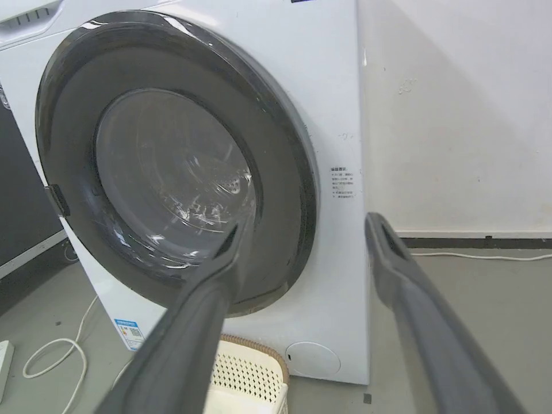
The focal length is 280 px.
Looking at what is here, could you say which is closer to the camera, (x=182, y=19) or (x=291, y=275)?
(x=182, y=19)

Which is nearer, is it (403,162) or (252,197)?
(252,197)

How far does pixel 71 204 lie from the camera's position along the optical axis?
0.53 meters

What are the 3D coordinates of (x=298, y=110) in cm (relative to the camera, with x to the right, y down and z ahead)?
(2.9, -12.7, 36.5)

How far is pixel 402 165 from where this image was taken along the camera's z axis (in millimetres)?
875

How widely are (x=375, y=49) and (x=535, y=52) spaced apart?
41.6 cm

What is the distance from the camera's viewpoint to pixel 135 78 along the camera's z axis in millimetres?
401

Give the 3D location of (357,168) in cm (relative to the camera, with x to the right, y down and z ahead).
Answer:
(11.0, -5.2, 37.1)

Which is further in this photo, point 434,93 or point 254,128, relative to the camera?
point 434,93

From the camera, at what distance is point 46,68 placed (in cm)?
43.1

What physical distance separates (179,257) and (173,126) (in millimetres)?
245

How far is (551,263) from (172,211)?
3.574ft

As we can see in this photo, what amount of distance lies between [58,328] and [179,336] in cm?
117.2

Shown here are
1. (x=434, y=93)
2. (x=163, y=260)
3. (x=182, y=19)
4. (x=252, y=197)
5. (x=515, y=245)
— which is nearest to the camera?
(x=182, y=19)

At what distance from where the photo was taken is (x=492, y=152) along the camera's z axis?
776 mm

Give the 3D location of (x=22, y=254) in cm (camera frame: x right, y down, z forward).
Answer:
(-94.1, 17.7, 109.6)

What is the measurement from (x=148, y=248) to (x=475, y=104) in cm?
91.0

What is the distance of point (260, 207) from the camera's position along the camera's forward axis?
0.41m

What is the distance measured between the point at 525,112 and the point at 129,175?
100.5 cm

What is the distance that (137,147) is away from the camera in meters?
0.51

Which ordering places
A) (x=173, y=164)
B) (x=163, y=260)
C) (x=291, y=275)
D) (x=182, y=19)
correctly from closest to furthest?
(x=182, y=19) < (x=291, y=275) < (x=173, y=164) < (x=163, y=260)

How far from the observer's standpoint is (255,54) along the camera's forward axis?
0.36m

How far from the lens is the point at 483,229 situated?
874 mm
